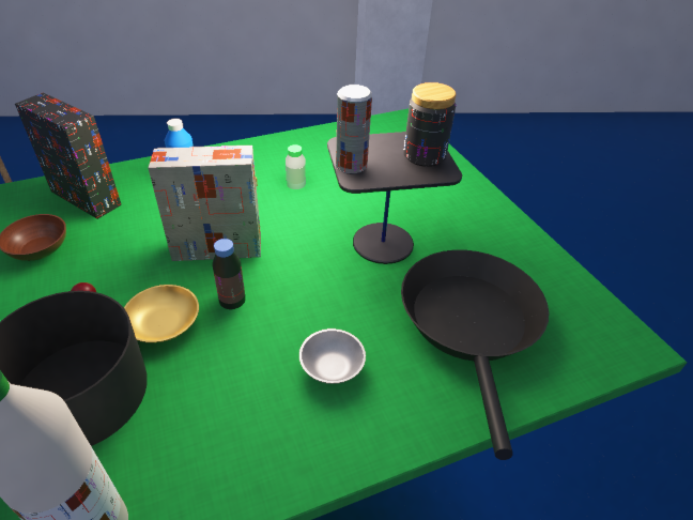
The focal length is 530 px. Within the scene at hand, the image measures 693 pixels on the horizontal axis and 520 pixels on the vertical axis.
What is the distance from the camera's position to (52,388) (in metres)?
0.773

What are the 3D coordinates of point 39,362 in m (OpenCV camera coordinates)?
(-0.479, 0.159, 0.803)

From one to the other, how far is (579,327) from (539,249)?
0.198 m

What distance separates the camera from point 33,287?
3.043 feet

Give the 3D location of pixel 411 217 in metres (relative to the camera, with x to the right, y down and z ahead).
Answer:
(0.136, -0.089, 1.113)

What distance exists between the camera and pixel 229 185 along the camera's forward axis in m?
0.888

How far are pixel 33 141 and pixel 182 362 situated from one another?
593 millimetres

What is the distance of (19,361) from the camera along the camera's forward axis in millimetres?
768

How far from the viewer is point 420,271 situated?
0.950m

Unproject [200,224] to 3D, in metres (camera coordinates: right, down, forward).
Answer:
(-0.262, -0.065, 0.937)

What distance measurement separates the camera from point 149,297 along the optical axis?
898 millimetres

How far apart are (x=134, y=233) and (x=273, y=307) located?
0.355m

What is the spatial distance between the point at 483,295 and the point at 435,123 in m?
0.317

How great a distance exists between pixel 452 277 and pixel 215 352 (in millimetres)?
445

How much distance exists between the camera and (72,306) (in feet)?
2.576

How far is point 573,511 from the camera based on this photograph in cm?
152.9

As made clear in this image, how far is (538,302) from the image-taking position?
0.899 metres

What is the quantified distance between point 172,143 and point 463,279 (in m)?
0.670

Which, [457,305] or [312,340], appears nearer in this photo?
[312,340]
